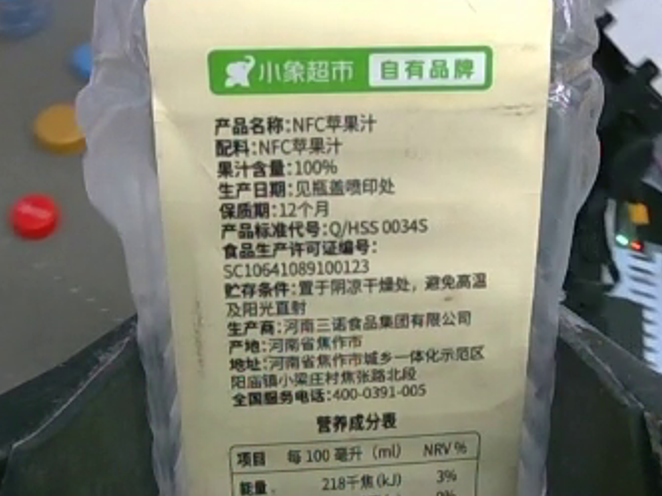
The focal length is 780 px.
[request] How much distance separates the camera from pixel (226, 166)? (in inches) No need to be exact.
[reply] ~4 inches
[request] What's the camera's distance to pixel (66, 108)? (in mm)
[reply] ~570 millimeters
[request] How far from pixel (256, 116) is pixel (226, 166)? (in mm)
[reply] ~8 millimeters
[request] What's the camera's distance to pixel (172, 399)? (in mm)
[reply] ~116 millimeters
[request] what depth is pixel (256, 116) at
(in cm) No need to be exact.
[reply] ~10 centimeters
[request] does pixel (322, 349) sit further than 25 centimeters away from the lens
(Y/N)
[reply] N
